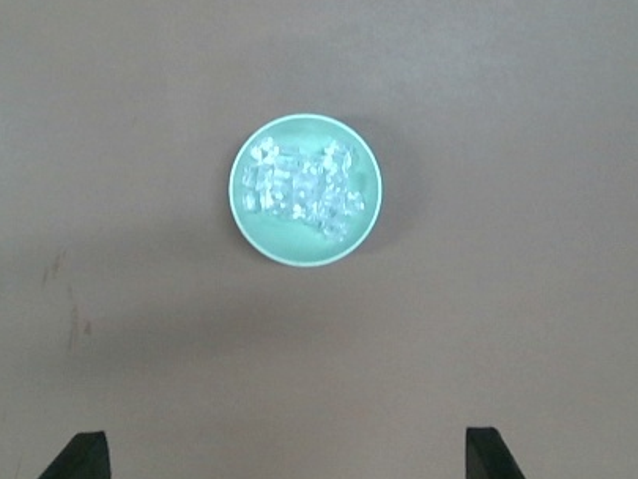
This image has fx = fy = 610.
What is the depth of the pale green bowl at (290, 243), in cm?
55.0
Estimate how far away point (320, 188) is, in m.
0.569
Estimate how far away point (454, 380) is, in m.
0.620
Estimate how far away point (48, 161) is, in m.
0.584
